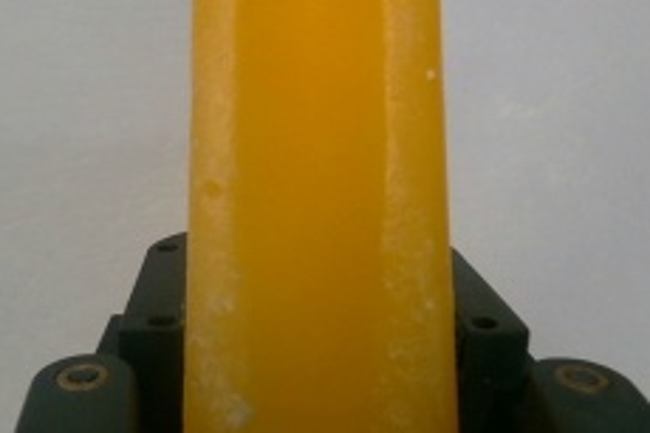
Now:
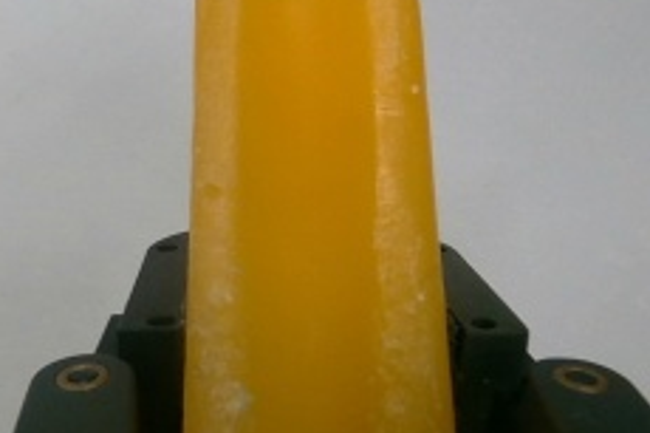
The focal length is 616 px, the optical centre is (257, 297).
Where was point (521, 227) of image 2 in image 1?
hidden
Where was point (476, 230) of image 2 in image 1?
hidden
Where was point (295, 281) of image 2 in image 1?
moved
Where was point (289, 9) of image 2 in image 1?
moved
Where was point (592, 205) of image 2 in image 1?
[470, 36]
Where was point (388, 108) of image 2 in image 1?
moved
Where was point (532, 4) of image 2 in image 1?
out of view
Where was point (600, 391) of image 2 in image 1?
on the gripper
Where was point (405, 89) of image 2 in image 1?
moved
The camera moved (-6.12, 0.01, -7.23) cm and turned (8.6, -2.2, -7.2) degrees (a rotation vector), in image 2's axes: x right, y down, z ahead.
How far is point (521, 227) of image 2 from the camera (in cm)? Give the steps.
Match in image 1: hidden, so can't triangulate
Depth by eye ≈ 22.9 cm
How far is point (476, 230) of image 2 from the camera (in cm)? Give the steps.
Match in image 1: hidden, so can't triangulate
Depth by eye ≈ 22.7 cm
